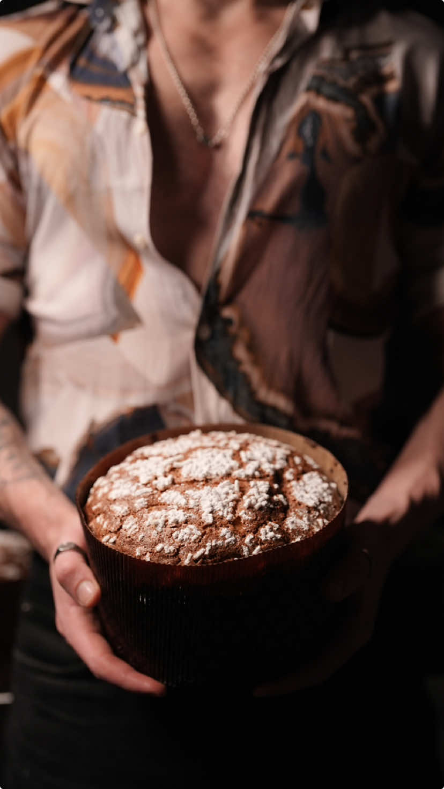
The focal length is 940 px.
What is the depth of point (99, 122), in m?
0.748
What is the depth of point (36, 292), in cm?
79.1
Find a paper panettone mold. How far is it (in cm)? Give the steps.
Pixel: (215, 549)
Opposite edges: (151, 675), (274, 428)
Size in pixels = √((274 − 151)² + (675 − 428)²) = 276 px
True size ≈ 17.3 cm
Distance from the camera = focal length × true size / size in pixels = 940 × 17.3 / 276 = 58.9 cm
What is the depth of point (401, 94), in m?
0.764
